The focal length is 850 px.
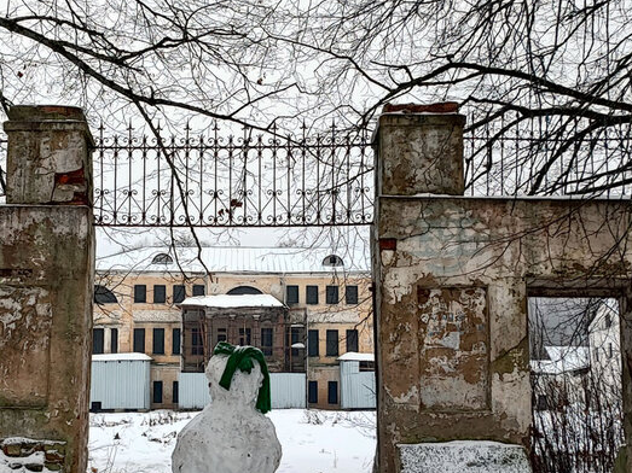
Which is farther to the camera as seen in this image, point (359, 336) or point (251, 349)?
point (359, 336)

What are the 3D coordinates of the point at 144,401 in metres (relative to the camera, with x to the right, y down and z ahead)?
(-6.89, 6.62, 33.36)

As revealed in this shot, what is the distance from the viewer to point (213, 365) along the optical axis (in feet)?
30.7

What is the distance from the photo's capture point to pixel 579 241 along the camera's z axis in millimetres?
6930

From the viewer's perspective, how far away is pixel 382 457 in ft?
22.7

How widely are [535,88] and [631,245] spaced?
74.1 inches

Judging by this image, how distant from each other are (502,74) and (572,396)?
28.8ft

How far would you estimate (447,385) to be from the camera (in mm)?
6664

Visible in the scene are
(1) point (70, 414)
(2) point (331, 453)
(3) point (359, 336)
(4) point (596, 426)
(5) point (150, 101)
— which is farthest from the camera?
(3) point (359, 336)

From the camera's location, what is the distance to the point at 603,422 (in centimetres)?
1382

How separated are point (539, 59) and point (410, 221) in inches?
63.9

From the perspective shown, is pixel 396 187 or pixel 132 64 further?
pixel 132 64

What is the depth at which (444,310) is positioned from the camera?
678cm

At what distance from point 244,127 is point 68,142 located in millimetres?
2009

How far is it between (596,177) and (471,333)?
215 cm

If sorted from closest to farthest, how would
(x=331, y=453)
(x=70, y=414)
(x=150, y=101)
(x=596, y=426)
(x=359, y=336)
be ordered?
(x=70, y=414) → (x=150, y=101) → (x=596, y=426) → (x=331, y=453) → (x=359, y=336)

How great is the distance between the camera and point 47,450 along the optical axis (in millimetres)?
6208

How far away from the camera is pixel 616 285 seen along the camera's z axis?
23.7 feet

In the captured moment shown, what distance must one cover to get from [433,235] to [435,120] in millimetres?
978

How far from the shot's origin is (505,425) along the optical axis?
661cm

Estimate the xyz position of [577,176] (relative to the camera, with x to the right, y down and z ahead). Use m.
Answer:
(2.53, -0.57, 8.85)

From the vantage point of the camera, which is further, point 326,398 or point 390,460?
point 326,398

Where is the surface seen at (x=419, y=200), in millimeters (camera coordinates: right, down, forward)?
(797, -270, 6912)
